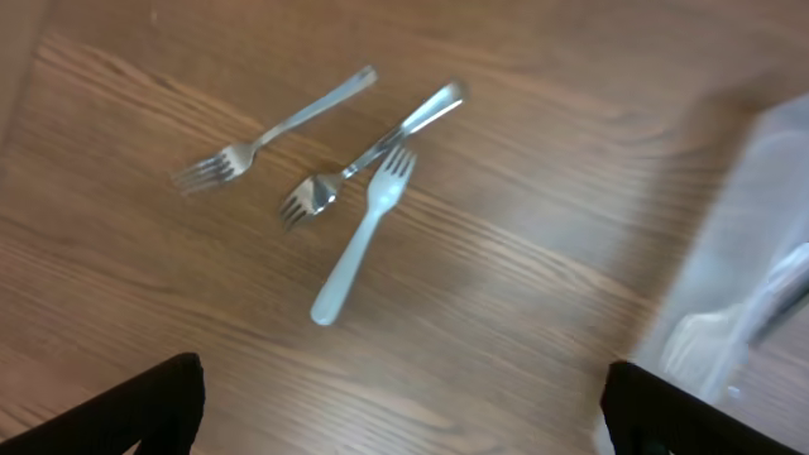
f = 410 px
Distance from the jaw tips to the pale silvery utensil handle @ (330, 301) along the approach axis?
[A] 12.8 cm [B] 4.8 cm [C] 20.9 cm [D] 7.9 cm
[C]
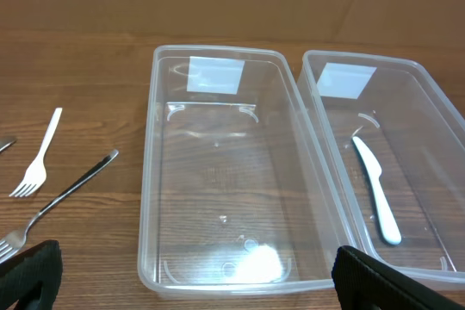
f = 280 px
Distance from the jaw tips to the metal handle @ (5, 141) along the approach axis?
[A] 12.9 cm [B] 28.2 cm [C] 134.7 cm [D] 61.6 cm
[B]
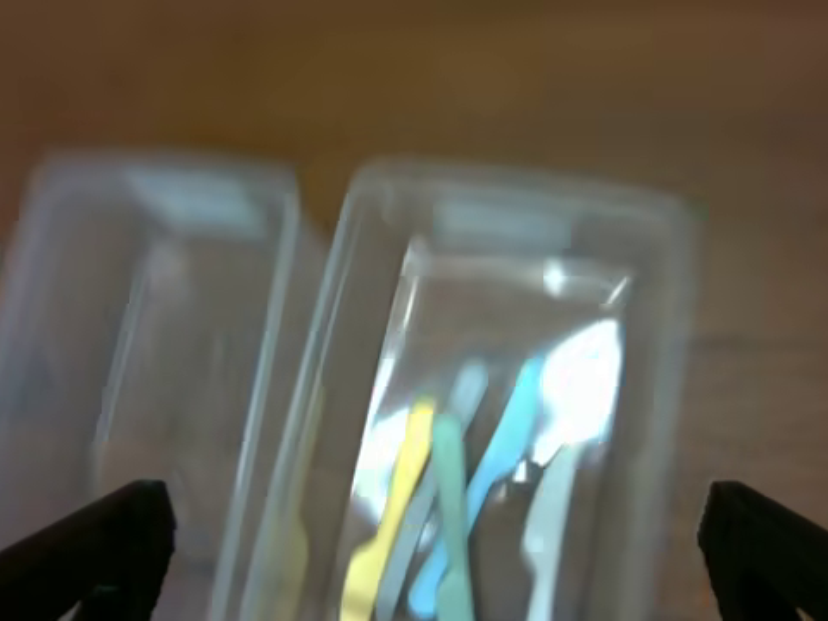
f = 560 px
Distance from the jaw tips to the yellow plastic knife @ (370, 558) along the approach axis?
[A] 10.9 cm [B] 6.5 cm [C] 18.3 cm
[C]
